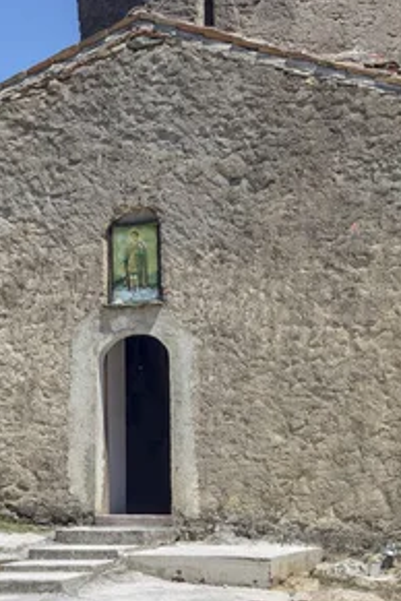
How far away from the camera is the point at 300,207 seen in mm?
12737

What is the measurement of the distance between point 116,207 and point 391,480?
151 inches

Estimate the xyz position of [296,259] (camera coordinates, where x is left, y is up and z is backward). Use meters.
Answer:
(-0.89, 0.38, -12.67)

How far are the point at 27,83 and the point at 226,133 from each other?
232 centimetres

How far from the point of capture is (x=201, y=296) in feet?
42.9

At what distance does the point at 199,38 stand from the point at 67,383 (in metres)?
3.63

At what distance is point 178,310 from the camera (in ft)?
43.2

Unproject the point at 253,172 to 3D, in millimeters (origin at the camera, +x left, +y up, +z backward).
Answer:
(-502, 1220, -12960)

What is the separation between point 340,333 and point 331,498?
1.49 metres

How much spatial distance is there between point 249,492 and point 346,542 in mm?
1033

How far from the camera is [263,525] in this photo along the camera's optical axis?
1249cm

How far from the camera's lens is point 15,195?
1390 centimetres

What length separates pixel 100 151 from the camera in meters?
13.6

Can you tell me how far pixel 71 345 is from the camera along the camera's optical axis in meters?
13.5

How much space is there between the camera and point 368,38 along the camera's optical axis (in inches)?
621

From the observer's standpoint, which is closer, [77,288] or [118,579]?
[118,579]

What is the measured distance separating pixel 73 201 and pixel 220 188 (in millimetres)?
1579

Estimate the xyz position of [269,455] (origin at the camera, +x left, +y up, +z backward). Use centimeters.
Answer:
(-64, -142, -1253)

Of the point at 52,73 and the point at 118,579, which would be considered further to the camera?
the point at 52,73

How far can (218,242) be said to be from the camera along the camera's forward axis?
1303cm
